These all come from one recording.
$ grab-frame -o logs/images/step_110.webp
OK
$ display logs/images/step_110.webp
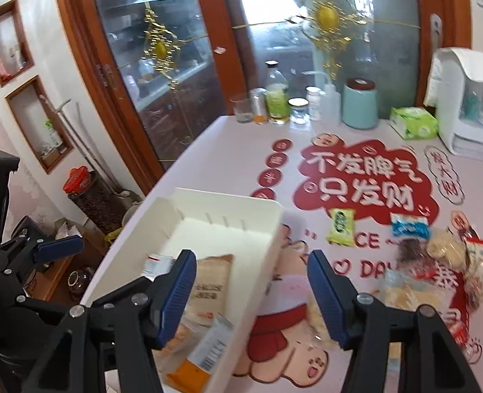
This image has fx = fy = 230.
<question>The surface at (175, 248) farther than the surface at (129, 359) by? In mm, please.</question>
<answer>377 millimetres.</answer>
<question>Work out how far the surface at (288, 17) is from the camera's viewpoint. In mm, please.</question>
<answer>511 millimetres.</answer>
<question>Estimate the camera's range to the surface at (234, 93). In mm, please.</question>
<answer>745 millimetres.</answer>
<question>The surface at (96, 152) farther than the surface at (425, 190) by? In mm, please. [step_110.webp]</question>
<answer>905 millimetres.</answer>
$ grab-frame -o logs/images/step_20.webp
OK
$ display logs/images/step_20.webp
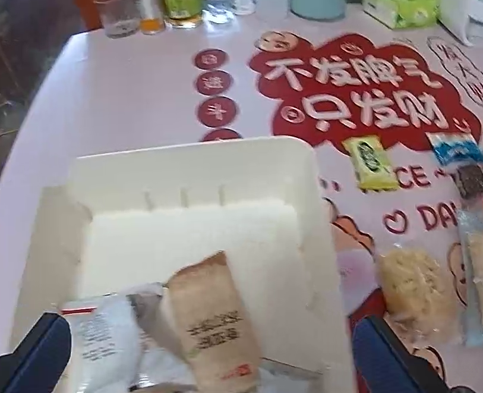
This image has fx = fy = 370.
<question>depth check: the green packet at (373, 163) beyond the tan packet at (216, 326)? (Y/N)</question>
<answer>Y.</answer>
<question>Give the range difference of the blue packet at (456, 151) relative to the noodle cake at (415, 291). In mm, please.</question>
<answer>110 millimetres.</answer>
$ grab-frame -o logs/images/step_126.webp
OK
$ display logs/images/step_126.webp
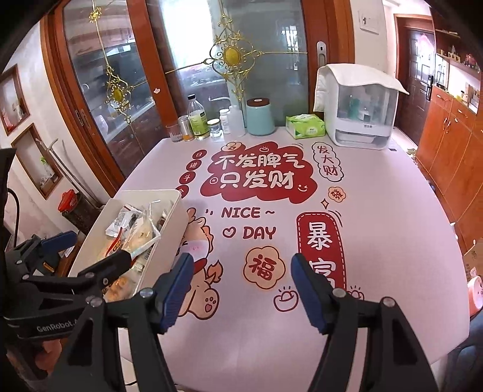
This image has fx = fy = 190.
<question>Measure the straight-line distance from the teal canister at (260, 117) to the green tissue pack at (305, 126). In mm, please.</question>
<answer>166 millimetres.</answer>
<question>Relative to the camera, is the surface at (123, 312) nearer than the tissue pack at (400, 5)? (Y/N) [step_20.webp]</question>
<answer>Y.</answer>
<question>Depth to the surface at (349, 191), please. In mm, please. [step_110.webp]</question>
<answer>427 millimetres.</answer>
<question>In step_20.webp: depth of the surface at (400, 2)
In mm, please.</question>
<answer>562 millimetres.</answer>
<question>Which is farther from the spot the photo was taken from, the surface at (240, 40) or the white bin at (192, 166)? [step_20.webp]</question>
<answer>The surface at (240, 40).</answer>
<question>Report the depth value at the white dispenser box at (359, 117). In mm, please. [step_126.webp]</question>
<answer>465 millimetres.</answer>
